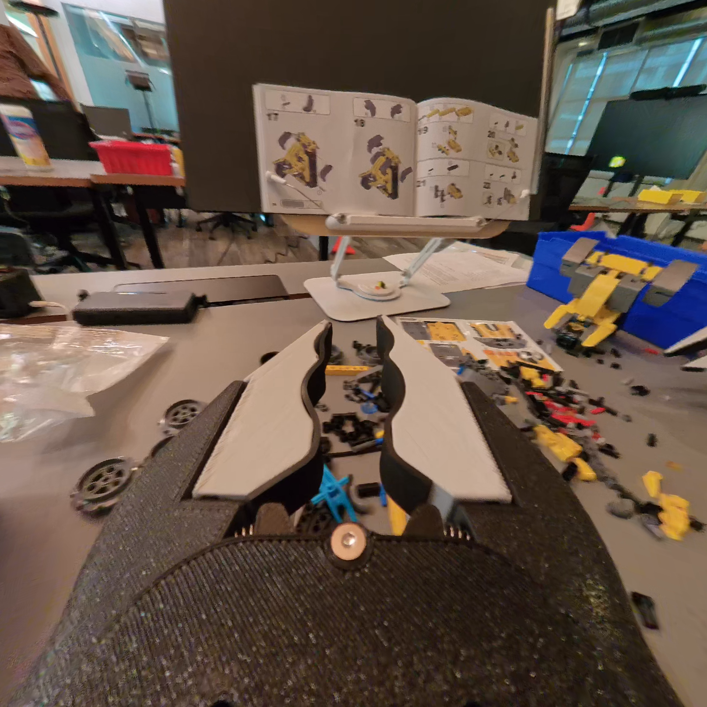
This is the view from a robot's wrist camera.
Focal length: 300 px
The camera sees the open instruction booklet at column 394, row 152 at a depth of 35.4 cm.
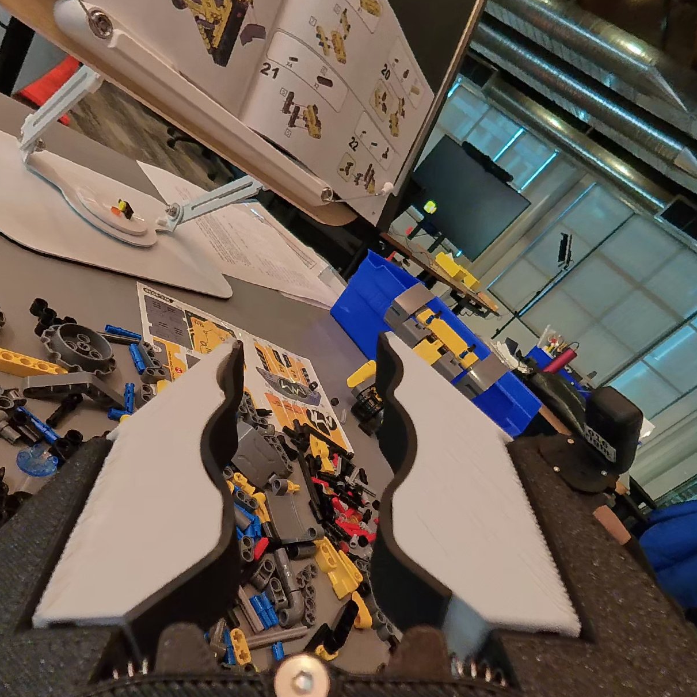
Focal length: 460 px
The camera sees the white stand at column 68, row 208 at a depth of 36.6 cm.
